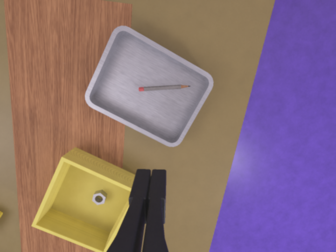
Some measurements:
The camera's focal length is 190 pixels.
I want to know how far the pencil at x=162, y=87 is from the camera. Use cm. That's 36.3 cm.
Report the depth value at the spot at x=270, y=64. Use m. Looks like 1.043 m.
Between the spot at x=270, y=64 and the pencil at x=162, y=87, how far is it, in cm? Looks like 92.4 cm.
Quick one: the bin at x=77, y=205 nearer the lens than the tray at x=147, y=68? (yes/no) no
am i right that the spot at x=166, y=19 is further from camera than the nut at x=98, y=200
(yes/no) no
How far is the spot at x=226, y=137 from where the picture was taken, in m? About 0.399 m from the camera.
